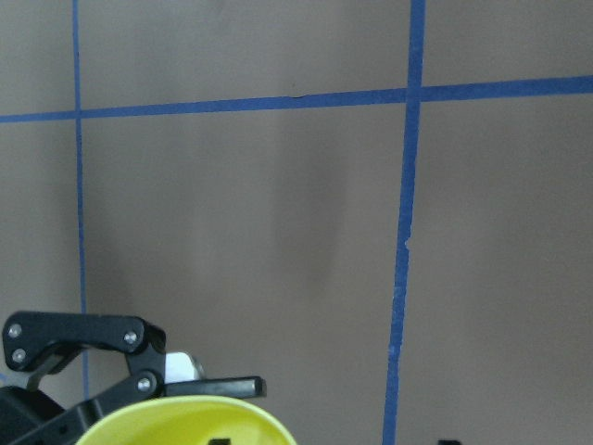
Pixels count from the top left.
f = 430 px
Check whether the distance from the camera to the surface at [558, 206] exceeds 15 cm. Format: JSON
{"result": true}
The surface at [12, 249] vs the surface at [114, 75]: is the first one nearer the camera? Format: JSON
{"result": false}
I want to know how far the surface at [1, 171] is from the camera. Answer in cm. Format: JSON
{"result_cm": 61.2}
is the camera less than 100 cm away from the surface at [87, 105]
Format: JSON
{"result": true}
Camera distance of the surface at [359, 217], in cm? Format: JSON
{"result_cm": 32.4}
